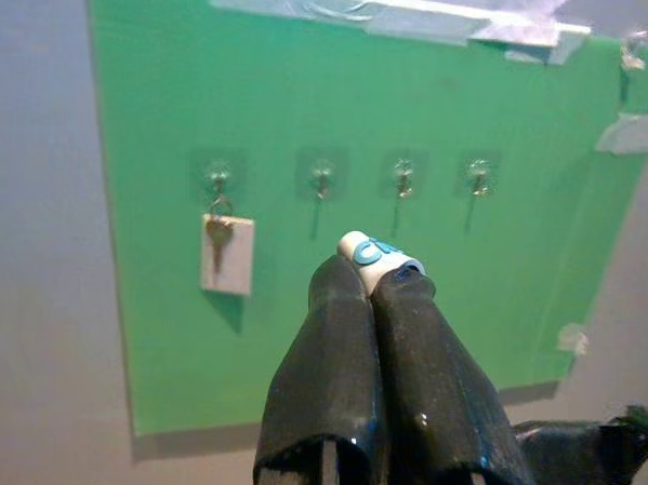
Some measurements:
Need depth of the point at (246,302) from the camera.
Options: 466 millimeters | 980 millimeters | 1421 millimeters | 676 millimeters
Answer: 466 millimeters
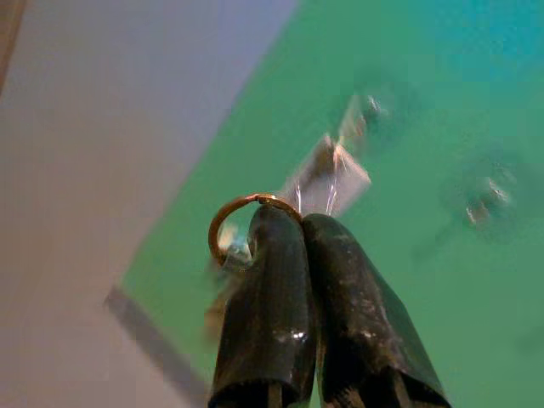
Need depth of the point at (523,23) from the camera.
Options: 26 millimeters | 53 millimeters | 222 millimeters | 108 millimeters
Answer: 222 millimeters
